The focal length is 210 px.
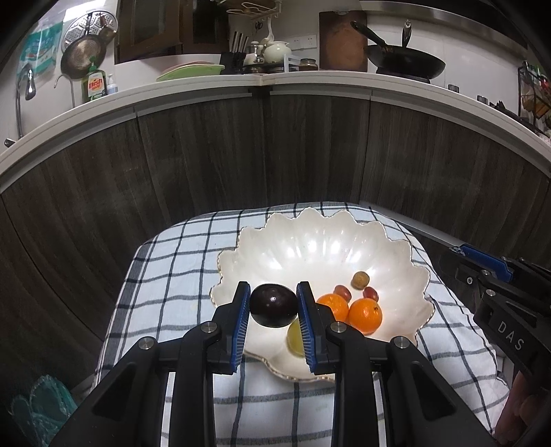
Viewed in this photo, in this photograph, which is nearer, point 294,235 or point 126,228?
point 294,235

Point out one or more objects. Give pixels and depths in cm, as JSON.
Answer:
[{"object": "dark purple round fruit", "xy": [273, 306], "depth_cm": 10.9}, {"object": "blue-and-white checked cloth", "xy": [172, 292], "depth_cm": 30.2}, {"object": "green fruit", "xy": [294, 335], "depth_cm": 20.7}, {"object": "white counter", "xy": [310, 81], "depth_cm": 48.6}, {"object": "tan grape", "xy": [360, 279], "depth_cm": 28.5}, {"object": "white scalloped bowl", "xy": [310, 224], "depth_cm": 35.9}]

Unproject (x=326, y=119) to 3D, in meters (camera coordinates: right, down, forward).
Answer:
(0.158, -0.341, 0.545)

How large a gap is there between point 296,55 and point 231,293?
129.3cm

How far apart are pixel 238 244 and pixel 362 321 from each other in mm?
199

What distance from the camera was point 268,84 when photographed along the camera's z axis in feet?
1.879

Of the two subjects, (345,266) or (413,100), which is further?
(413,100)

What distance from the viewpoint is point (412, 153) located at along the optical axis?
0.436 meters

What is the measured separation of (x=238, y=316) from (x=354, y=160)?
1.946ft

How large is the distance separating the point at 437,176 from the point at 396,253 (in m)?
0.327

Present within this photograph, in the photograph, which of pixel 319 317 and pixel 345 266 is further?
pixel 345 266

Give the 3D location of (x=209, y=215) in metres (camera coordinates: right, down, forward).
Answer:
(-0.152, -0.047, 0.489)

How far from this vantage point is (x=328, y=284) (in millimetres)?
310

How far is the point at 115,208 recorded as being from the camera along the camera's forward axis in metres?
0.412

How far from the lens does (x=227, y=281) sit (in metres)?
0.263

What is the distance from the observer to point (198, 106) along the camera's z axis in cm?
48.4

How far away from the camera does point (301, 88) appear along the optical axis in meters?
0.533

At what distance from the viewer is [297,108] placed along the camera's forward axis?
58.5cm
